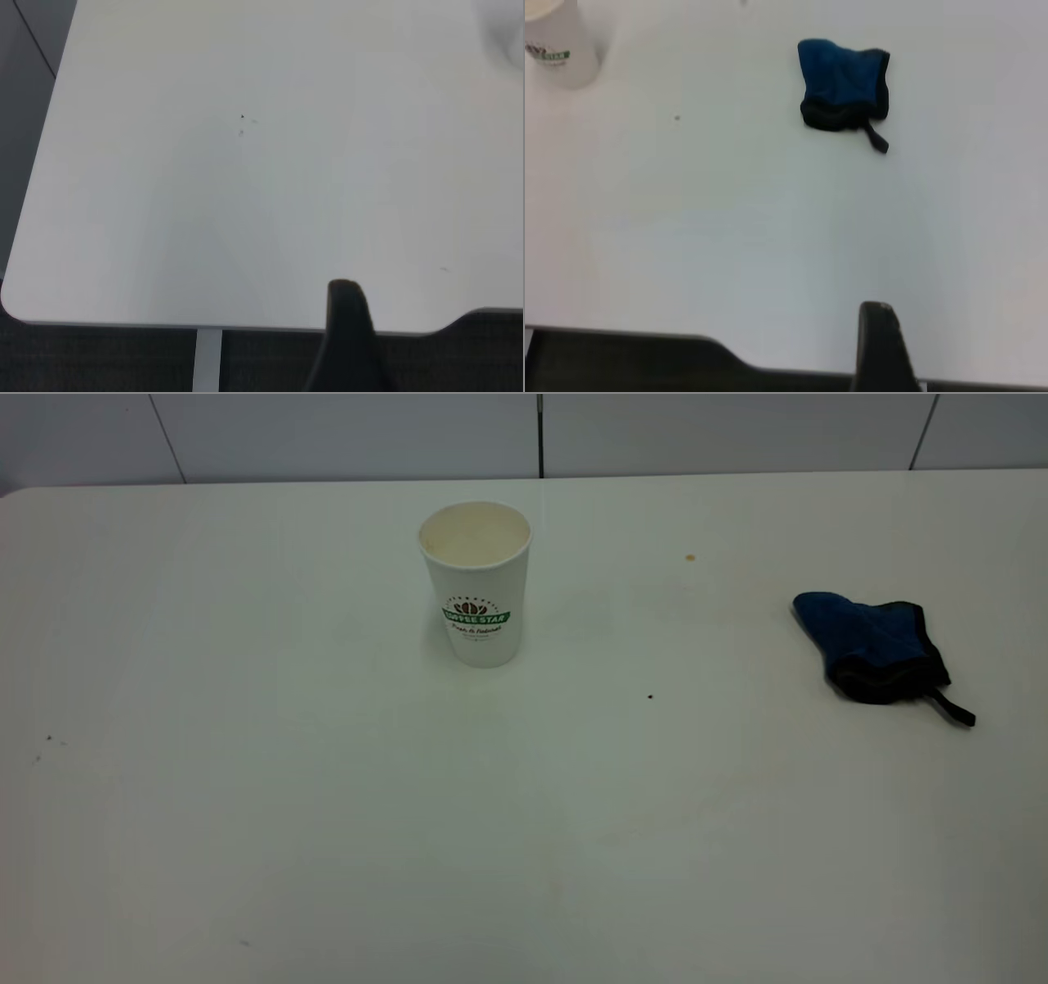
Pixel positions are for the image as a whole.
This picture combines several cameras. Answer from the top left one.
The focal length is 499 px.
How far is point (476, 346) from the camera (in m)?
1.263
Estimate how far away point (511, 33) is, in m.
0.616
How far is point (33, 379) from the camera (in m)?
1.230
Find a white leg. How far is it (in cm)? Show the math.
Pixel: (208, 360)
Edge pixels: (195, 360), (220, 361)
Span in the image = √((220 − 195)² + (361 − 360)²) = 25 px
True span ≈ 6.2 cm
Distance from the camera = focal length × true span ÷ span in the image = 499 × 6.2 ÷ 25 = 123.8 cm
